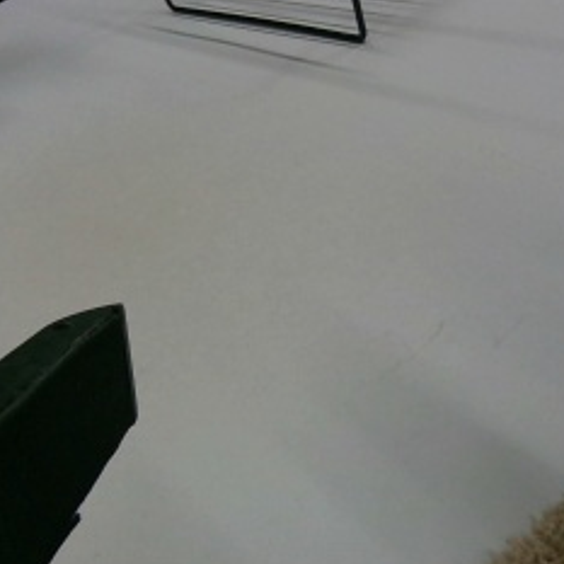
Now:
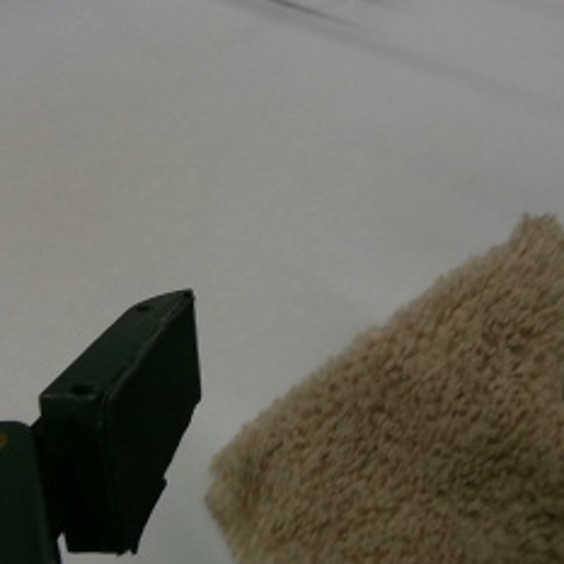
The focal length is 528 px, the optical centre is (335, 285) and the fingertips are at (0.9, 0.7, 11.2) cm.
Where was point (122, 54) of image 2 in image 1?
[158, 112]
